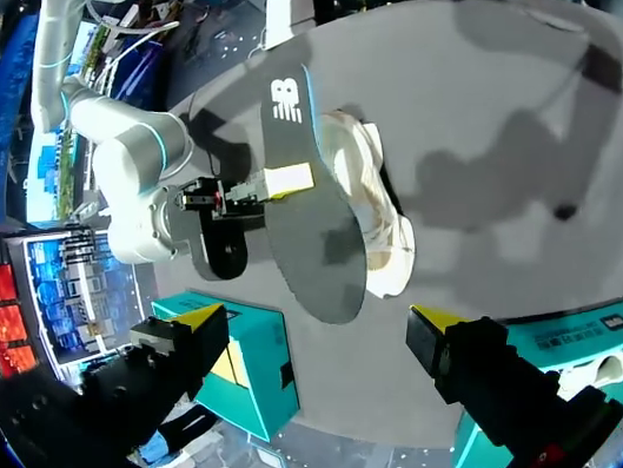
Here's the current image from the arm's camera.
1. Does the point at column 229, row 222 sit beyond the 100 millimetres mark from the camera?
Yes.
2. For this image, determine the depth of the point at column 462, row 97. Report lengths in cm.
30.0 centimetres.
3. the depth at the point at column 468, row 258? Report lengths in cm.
33.3 centimetres.
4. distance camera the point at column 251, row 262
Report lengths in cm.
54.9 centimetres.
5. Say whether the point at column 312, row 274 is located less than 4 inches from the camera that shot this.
No.
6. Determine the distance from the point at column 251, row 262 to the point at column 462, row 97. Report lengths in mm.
529 millimetres.
